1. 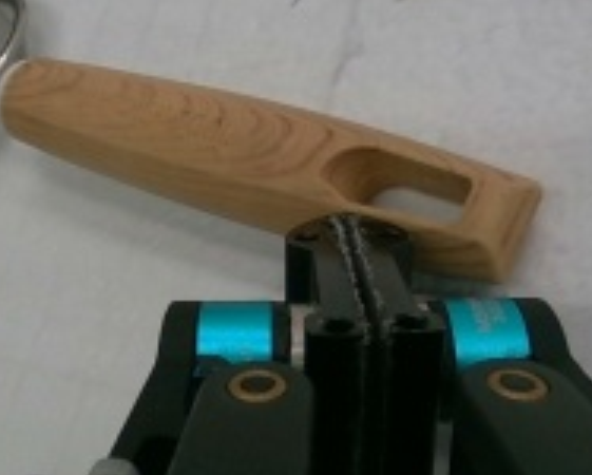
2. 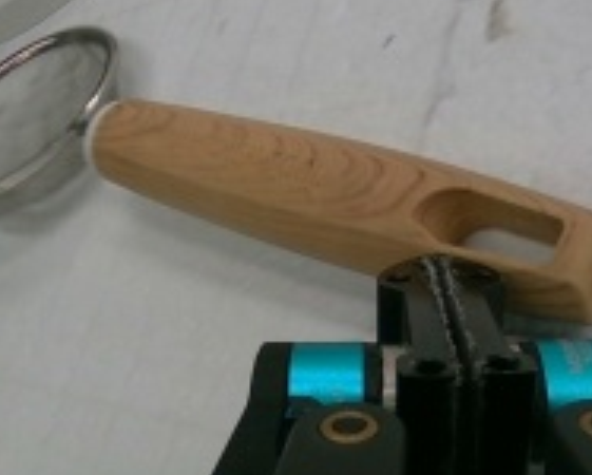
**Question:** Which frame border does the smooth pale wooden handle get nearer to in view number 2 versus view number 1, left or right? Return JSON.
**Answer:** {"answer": "right"}

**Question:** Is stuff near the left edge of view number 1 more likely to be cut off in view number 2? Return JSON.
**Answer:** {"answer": "no"}

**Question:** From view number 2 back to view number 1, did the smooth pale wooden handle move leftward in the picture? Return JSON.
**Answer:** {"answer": "yes"}

